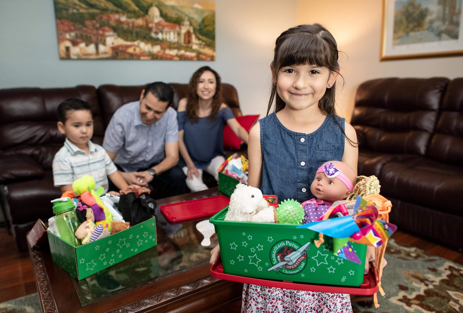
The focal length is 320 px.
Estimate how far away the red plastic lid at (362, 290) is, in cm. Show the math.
Opposite edges: (210, 271), (376, 283)
True size ≈ 35.5 cm
Size in the image = √((376 − 210)² + (283 − 271)²) = 166 px
Depth = focal length × true size ÷ size in the image = 320 × 35.5 ÷ 166 = 68.4 cm
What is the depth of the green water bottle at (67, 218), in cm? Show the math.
Opposite edges: (61, 197), (75, 246)
True size ≈ 19.0 cm
Size in the image = √((75 − 61)² + (246 − 197)²) = 51 px
Depth = focal length × true size ÷ size in the image = 320 × 19.0 ÷ 51 = 119.2 cm
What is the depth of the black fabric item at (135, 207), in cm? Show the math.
Opposite edges: (126, 193), (142, 222)
True size ≈ 13.3 cm
Size in the image = √((142 − 126)² + (222 − 193)²) = 33 px
Depth = focal length × true size ÷ size in the image = 320 × 13.3 ÷ 33 = 129.0 cm
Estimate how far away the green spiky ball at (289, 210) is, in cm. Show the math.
Opposite edges: (276, 212), (304, 212)
True size ≈ 6.2 cm
Size in the image = 304 − 276 = 28 px
Depth = focal length × true size ÷ size in the image = 320 × 6.2 ÷ 28 = 70.9 cm
